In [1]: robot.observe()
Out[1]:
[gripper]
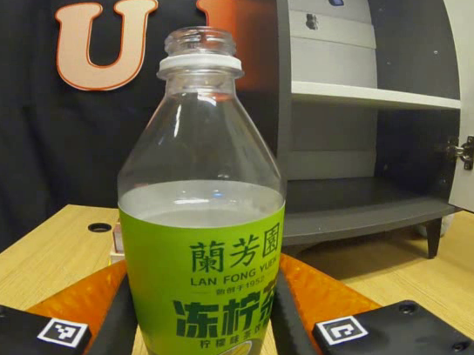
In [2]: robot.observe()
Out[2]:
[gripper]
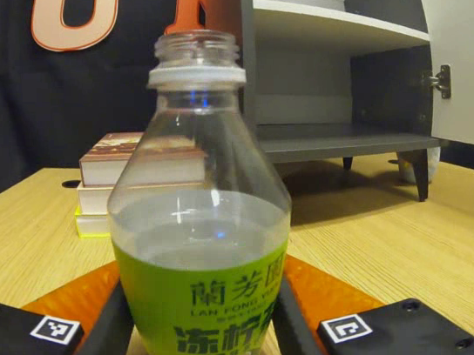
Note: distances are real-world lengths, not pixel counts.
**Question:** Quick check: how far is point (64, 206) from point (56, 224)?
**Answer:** They're about 3.3 inches apart.

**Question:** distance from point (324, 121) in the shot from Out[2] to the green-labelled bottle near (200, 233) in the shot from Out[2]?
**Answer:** Roughly 23.9 inches.

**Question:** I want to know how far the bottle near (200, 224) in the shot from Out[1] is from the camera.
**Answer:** 3.4 inches from the camera.

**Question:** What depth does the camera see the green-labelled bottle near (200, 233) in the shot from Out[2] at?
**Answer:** It's 3.3 inches away.

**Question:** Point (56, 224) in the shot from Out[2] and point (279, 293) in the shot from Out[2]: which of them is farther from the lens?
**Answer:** Point (56, 224) in the shot from Out[2] is further.

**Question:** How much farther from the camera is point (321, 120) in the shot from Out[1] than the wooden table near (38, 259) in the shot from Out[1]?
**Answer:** Close to 6.7 inches.

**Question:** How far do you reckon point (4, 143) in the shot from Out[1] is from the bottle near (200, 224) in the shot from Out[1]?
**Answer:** Approximately 34.7 inches.

